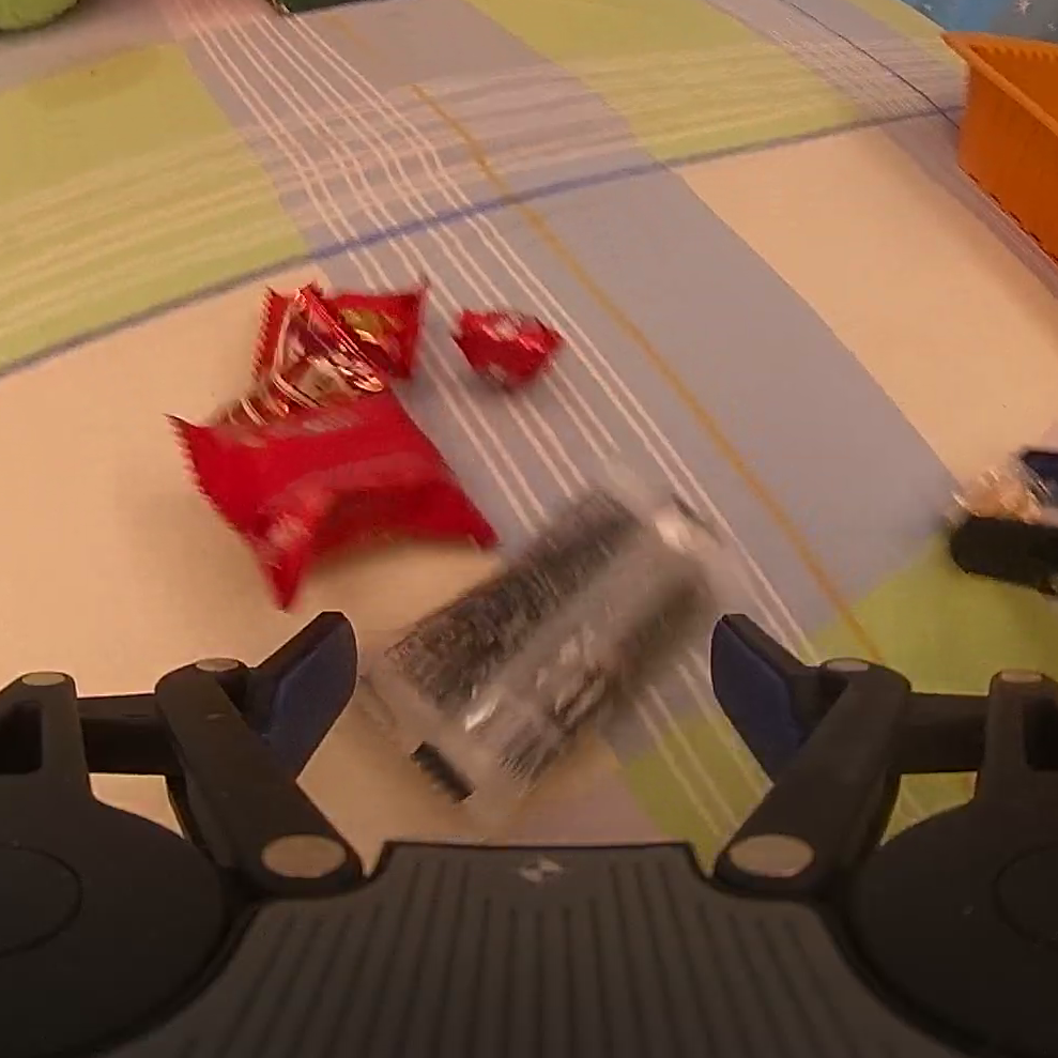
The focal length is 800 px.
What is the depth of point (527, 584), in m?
0.164
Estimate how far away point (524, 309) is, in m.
0.248
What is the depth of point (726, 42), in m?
0.398
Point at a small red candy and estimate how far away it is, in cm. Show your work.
Pixel: (508, 348)
Opposite edges: (458, 322), (546, 366)
Apparent size = sqrt((546 - 458)^2 + (366 - 322)^2) = 98 px
True size ≈ 2.7 cm
Distance = focal length * true size / apparent size = 800 * 2.7 / 98 = 22.0 cm
